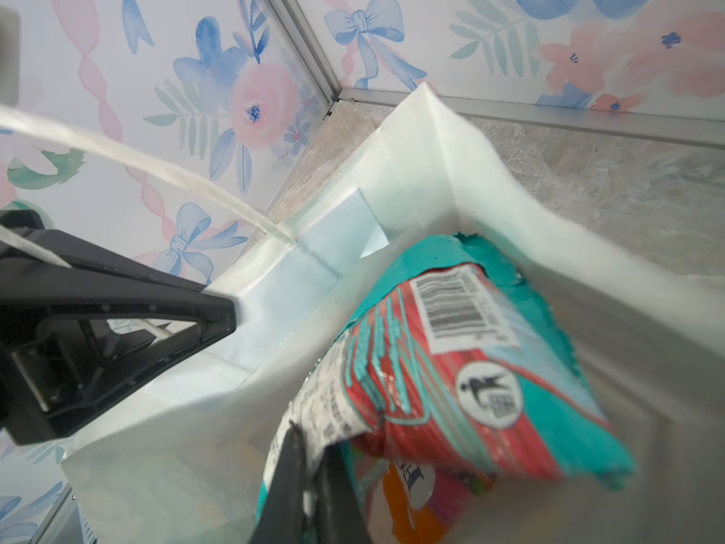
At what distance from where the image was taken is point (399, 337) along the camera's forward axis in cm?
7.6

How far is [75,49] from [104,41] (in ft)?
0.113

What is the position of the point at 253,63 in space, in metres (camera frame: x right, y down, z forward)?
(-0.180, -0.319, 0.475)

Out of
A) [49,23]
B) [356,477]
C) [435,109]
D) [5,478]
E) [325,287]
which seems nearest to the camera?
[356,477]

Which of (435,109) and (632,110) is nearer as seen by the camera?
(435,109)

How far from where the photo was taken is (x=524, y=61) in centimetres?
37.5

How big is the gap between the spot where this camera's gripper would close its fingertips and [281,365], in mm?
81

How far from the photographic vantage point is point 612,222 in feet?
1.056

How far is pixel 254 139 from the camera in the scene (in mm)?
525

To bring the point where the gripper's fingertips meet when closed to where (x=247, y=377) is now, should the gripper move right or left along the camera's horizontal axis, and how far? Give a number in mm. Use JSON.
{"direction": "left", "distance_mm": 46}

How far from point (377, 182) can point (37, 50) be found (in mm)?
447

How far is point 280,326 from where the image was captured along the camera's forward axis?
0.147m

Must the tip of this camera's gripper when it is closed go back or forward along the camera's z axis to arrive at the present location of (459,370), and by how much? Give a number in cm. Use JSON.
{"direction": "back", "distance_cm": 2.7}

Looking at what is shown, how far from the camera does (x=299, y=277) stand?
5.28 inches

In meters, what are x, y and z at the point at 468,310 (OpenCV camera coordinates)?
(0.023, 0.008, 0.075)

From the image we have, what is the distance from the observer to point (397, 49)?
44.7 cm

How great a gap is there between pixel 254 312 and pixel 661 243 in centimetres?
34.3

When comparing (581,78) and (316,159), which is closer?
(581,78)

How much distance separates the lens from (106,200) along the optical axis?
1.248 ft

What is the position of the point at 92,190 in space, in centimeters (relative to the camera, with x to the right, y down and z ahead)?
(-37.1, -10.6, 36.3)

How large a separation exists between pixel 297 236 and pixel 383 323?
0.057 m

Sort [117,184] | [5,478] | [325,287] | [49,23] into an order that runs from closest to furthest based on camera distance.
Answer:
[325,287], [49,23], [117,184], [5,478]

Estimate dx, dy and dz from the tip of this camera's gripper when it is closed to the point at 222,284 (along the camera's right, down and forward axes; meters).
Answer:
(-0.044, -0.046, 0.030)

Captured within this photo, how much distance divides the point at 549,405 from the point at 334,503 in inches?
1.76

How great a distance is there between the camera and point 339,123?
1.735ft

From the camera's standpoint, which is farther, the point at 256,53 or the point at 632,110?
the point at 256,53

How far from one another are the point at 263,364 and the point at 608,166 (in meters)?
0.370
